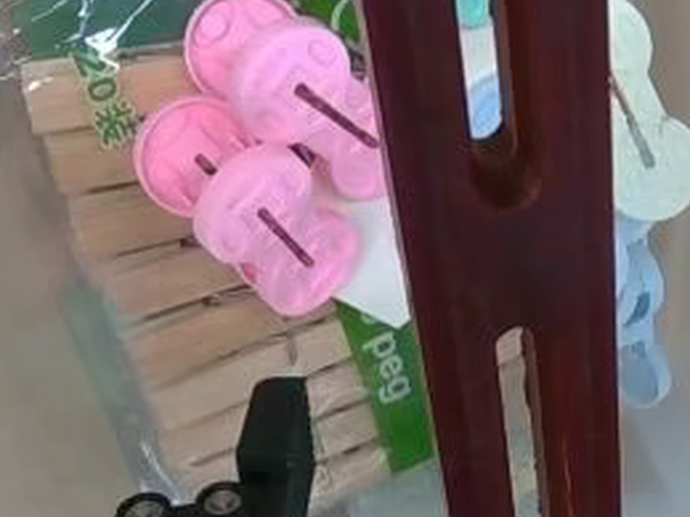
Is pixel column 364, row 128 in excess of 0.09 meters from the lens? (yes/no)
yes
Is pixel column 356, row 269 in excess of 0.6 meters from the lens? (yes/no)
no
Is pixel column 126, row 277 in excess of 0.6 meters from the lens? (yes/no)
no
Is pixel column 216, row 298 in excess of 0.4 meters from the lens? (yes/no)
no
